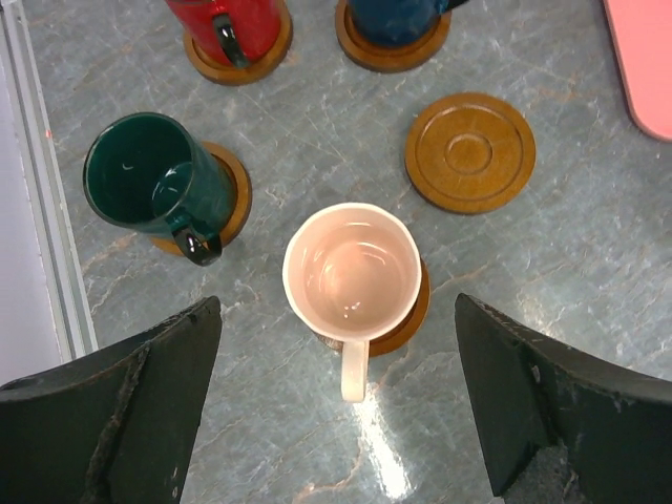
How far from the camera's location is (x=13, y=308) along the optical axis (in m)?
0.396

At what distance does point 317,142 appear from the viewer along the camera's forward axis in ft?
1.256

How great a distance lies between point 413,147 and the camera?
0.359m

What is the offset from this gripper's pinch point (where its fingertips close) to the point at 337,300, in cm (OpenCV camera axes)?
(-0.2, 2.0, 19.6)

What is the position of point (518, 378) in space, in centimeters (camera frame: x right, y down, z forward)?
(4.1, 2.9, 9.5)

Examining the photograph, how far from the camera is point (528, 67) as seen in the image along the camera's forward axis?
0.369m

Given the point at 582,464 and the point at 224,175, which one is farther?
the point at 224,175

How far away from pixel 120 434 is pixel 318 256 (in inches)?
9.42

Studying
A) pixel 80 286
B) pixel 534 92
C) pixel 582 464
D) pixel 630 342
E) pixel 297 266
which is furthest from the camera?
pixel 80 286

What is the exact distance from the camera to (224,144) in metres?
0.395

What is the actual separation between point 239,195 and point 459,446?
0.280m

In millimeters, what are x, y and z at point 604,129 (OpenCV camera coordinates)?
(226, -106, 351)

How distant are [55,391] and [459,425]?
1.036 ft

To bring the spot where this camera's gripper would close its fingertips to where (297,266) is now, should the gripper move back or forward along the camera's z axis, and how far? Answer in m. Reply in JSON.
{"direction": "forward", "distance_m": 0.130}

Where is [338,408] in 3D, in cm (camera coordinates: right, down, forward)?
(-0.3, 12.9, 34.0)

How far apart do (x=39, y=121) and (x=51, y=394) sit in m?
0.495

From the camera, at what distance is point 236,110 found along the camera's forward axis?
15.72 inches

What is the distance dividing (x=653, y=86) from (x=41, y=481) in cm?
45.8

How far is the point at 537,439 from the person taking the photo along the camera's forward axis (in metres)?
0.086

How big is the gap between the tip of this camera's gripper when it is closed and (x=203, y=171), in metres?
0.200

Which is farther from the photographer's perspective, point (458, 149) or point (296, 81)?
point (296, 81)

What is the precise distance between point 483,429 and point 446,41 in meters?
0.369

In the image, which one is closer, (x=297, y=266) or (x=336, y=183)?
(x=297, y=266)

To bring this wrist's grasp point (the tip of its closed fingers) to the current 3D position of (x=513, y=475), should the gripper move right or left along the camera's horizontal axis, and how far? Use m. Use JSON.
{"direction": "right", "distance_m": 0.043}

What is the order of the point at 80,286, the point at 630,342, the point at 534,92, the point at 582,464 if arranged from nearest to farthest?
the point at 582,464
the point at 630,342
the point at 534,92
the point at 80,286

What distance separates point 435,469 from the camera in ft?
1.059

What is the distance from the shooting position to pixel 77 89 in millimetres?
428
